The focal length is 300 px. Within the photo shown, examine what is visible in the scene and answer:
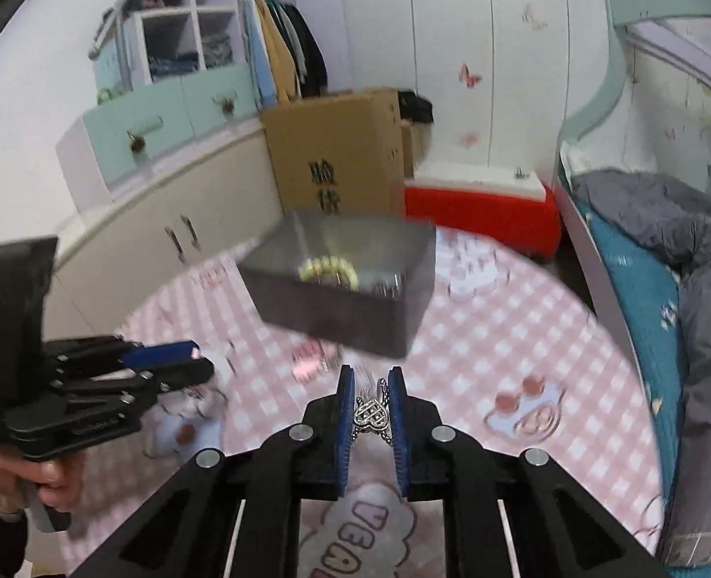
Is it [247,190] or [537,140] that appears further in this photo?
[537,140]

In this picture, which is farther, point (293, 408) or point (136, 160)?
point (136, 160)

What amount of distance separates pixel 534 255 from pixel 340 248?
138.7cm

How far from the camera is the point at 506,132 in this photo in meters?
1.297

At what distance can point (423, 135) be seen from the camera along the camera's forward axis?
1476mm

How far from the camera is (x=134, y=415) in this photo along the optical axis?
111mm

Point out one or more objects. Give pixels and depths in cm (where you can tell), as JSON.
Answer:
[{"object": "pearl bracelet", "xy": [328, 272]}, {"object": "heart pendant", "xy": [370, 416]}, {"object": "grey duvet", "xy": [705, 299]}, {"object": "red box", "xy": [479, 211], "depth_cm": 128.8}]

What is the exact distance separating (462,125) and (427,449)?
1671 mm

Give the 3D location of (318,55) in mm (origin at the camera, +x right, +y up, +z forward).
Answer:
(-199, 1171, 1188)

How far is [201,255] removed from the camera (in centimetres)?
88.2

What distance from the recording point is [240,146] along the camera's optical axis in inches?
37.18

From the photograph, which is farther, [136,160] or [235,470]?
[136,160]

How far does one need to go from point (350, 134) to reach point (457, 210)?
0.651m

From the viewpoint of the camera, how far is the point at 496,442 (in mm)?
162

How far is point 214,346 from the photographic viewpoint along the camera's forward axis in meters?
0.262

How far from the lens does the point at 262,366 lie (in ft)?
0.781

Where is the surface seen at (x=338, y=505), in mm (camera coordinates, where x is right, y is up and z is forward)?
(-11, -128, 147)

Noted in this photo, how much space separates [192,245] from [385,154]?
0.709 m
